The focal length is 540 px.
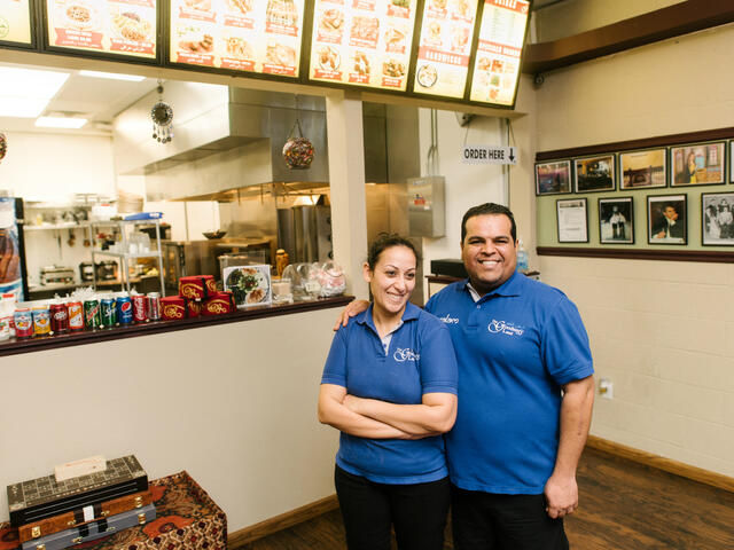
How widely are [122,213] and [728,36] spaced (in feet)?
23.7

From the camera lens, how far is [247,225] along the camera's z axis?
286 inches

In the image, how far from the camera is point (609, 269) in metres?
3.93

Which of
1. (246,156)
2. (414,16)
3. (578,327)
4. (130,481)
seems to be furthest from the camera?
(246,156)

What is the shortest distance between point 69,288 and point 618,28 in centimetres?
766

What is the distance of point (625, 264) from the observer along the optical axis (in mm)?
3834

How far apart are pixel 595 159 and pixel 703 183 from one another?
76 centimetres

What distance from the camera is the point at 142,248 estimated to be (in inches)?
223

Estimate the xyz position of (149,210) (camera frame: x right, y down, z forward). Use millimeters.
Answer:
(-3861, -1151, 9664)

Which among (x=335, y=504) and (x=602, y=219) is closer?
(x=335, y=504)

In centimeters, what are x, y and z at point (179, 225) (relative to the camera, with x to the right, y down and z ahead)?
(-335, -89, 971)

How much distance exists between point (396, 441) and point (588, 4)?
143 inches

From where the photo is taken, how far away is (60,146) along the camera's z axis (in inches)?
350

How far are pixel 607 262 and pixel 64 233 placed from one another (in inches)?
332

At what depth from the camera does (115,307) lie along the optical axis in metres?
2.66

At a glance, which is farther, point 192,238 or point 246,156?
point 192,238

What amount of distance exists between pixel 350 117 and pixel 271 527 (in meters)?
2.40

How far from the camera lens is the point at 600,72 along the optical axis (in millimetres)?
3873

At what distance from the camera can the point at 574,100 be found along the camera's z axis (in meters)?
4.05

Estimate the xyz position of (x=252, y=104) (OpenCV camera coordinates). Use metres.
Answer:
(-1.12, -1.67, 5.33)

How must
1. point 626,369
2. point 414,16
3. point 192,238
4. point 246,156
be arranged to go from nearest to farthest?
point 414,16, point 626,369, point 246,156, point 192,238

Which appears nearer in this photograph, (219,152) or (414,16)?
(414,16)

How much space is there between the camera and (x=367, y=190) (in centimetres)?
684
